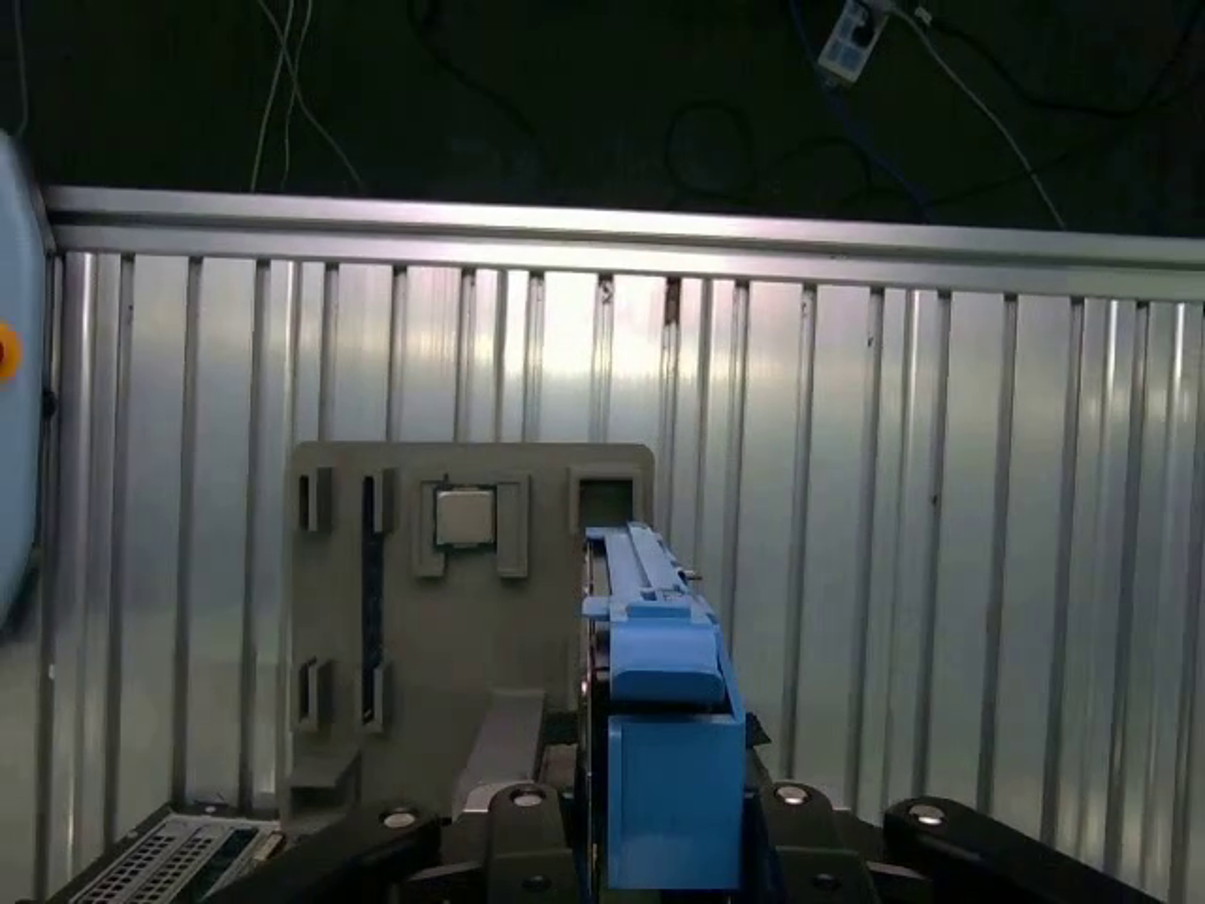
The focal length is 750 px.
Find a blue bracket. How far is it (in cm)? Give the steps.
Position in the image: (674, 758)
Opposite edges: (612, 713), (741, 701)
Apparent size = √((741 - 612)² + (713 - 701)²) = 130 px
Actual size ≈ 2.1 cm
Depth = focal length × actual size / apparent size = 750 × 2.1 / 130 = 12.1 cm
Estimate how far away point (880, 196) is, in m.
1.26
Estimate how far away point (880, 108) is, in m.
1.26
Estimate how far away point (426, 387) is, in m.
0.44
